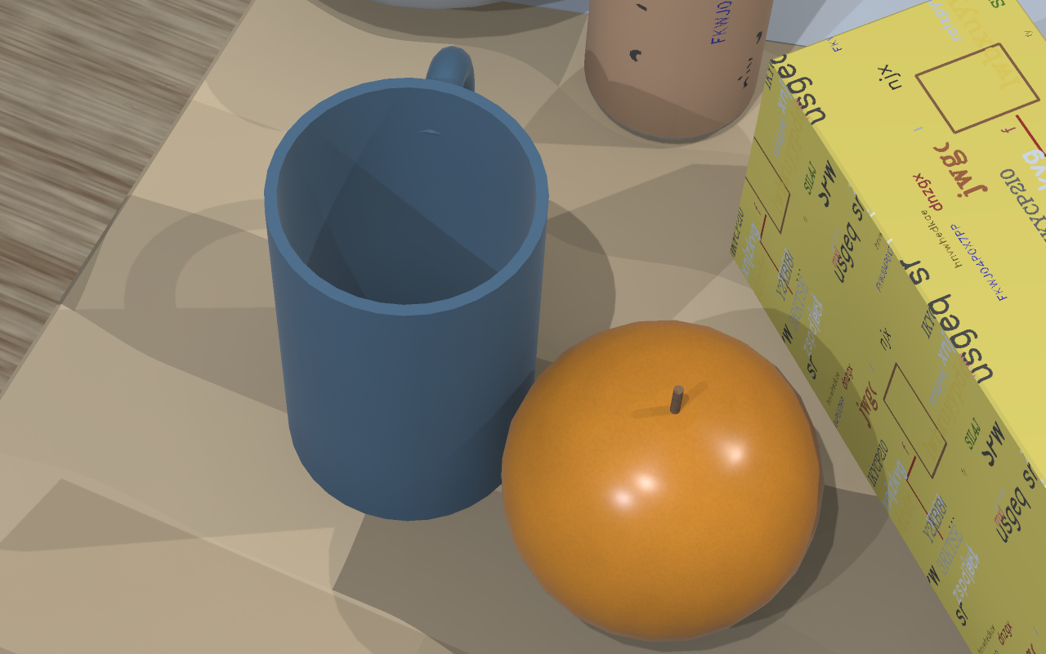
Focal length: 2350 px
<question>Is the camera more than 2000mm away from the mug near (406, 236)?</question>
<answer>nope</answer>
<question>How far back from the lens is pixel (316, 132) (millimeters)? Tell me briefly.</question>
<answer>Around 579mm.</answer>
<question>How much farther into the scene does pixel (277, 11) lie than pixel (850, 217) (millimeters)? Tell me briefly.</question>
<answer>Estimated 132mm.</answer>
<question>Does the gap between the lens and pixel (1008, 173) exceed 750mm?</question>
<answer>nope</answer>
